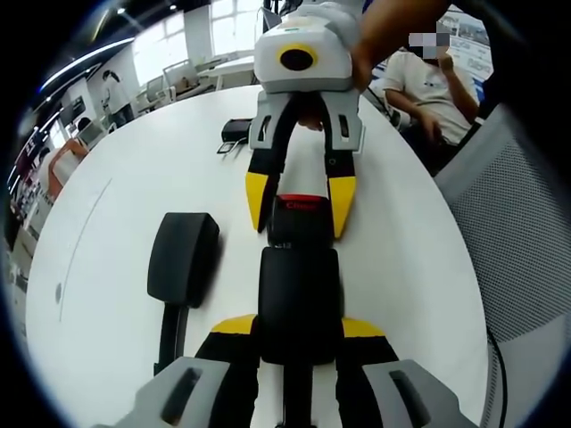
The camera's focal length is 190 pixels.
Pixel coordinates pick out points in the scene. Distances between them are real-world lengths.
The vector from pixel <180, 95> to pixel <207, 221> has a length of 2.670 m.
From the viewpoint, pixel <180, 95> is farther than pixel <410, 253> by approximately 1.492 m.
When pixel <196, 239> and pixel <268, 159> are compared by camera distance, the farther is pixel <268, 159>.
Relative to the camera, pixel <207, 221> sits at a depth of 0.136 m.
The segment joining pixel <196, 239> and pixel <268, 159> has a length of 0.087 m.
